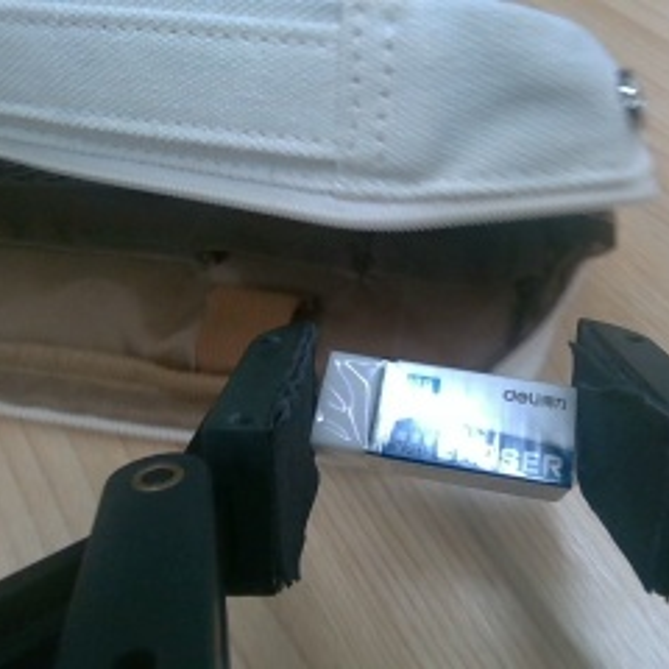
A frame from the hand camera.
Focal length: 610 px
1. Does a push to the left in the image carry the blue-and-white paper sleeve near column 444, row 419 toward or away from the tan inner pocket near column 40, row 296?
Toward
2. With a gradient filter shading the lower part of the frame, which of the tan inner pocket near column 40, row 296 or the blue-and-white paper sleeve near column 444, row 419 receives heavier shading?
The blue-and-white paper sleeve
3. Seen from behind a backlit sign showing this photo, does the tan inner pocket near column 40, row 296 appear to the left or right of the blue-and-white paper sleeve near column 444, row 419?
Right
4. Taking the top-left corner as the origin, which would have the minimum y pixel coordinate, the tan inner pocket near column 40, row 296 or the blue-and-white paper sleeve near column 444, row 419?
The tan inner pocket
